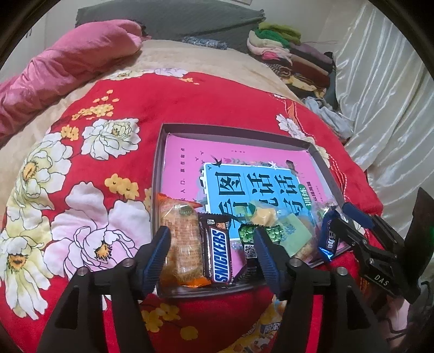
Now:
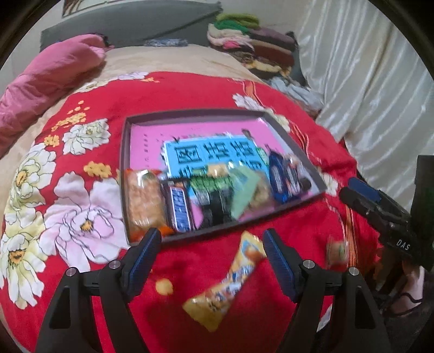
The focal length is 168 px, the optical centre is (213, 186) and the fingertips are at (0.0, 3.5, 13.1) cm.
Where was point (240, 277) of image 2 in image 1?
[270, 332]
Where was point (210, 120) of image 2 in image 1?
[254, 144]
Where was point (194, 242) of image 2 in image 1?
[230, 298]
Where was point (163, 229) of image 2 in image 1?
[199, 280]
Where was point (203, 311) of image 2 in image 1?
out of view
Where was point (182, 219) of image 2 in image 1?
[221, 270]
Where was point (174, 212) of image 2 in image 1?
[213, 259]
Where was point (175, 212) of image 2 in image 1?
[214, 259]
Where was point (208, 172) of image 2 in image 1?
[256, 214]
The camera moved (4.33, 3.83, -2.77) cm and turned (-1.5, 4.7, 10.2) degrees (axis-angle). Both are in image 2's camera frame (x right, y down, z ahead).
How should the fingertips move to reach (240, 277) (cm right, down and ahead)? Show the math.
Match in image 1: (270, 332)
Lens distortion: too large to triangulate
Depth by eye ≈ 14.5 cm
Right of the camera ≈ 2.6 cm
Down from the camera ≈ 8.9 cm
Offset = (right, down, depth) − fingertips = (2.6, 8.9, 14.5) − (0.0, 3.5, 13.1) = (2.6, 5.4, 1.4) cm
Between the fingers? no
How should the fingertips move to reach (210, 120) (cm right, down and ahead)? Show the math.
Match in image 1: (254, 144)
Lens distortion: too large to triangulate
Depth by eye ≈ 32.0 cm
Right of the camera ≈ -0.8 cm
Down from the camera ≈ -13.2 cm
Offset = (right, down, depth) − fingertips = (-0.8, -13.2, 32.0) − (0.0, 3.5, 13.1) = (-0.8, -16.7, 18.9) cm
Between the fingers? no
